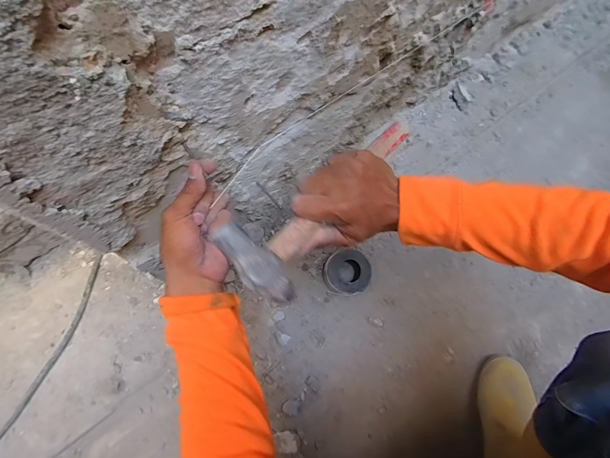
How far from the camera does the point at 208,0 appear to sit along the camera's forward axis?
0.260 meters

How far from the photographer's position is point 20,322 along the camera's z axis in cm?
59.8

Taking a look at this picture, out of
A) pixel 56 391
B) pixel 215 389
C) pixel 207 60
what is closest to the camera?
pixel 207 60

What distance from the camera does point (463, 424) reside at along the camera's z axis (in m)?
0.583

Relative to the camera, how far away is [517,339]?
0.646 m

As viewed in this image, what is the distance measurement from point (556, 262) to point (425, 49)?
386 mm

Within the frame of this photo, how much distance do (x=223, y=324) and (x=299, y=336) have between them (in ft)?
0.972

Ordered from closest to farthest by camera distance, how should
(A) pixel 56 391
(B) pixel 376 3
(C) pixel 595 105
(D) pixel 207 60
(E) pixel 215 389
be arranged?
(D) pixel 207 60
(E) pixel 215 389
(B) pixel 376 3
(A) pixel 56 391
(C) pixel 595 105

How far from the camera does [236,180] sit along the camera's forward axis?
0.497 meters

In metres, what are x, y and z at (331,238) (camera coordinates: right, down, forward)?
(0.027, 0.010, 0.347)

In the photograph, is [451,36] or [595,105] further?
[595,105]

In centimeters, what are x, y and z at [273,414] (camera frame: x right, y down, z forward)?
(-5.4, 31.2, 57.4)

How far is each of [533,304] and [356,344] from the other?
35.8 cm

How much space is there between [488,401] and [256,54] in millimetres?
629

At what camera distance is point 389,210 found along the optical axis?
1.172 ft

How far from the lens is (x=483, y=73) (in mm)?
783

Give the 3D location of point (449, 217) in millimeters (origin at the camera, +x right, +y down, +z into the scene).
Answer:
(150, -12, 352)

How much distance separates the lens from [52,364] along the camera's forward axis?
0.571 metres

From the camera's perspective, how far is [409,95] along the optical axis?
0.657 meters

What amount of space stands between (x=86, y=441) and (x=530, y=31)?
49.35 inches

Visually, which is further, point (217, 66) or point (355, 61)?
point (355, 61)

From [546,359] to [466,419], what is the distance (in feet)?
0.649
